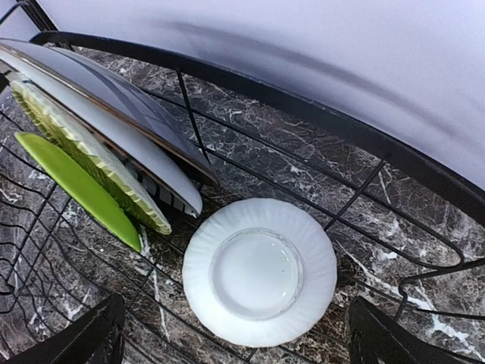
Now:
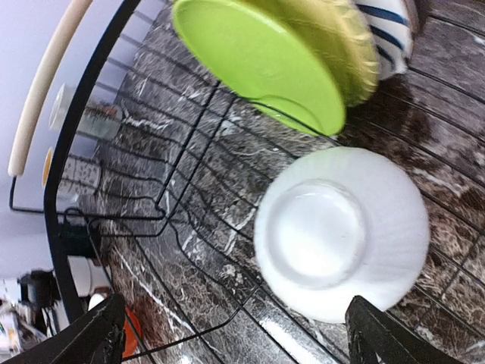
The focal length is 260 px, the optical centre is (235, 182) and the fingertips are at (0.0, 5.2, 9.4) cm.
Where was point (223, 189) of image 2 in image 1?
[60, 277]
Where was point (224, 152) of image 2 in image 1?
[61, 243]
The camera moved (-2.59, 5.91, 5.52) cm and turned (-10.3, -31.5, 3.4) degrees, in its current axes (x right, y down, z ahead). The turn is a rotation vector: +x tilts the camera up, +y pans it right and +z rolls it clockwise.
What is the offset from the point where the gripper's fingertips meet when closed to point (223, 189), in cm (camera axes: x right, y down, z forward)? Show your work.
Same point in image 1: (60, 277)
Lens distortion: too large to triangulate
Depth by eye ≈ 28.0 cm
Right of the camera = (x − centre x) × depth ÷ focal length = (223 − 235) × 28.0 ÷ 260 = -1.3 cm
Down from the camera = (y − centre y) × depth ÷ focal length = (189 − 182) × 28.0 ÷ 260 = 0.8 cm
Offset = (right, down, depth) − fingertips = (-1.3, 0.8, 28.0) − (0.0, 5.2, 9.4) = (-1.3, -4.4, 18.6) cm
Between the fingers? no
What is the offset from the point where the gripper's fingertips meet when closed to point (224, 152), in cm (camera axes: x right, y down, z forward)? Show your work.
Same point in image 1: (61, 243)
Lens distortion: too large to triangulate
Depth by eye ≈ 28.8 cm
Right of the camera = (x − centre x) × depth ÷ focal length = (224 − 235) × 28.8 ÷ 260 = -1.2 cm
Down from the camera = (y − centre y) × depth ÷ focal length = (152 − 182) × 28.8 ÷ 260 = -3.3 cm
Offset = (right, down, depth) − fingertips = (-1.2, -3.3, 28.8) − (0.0, 5.2, 9.4) = (-1.2, -8.5, 19.4) cm
Between the fingers? no
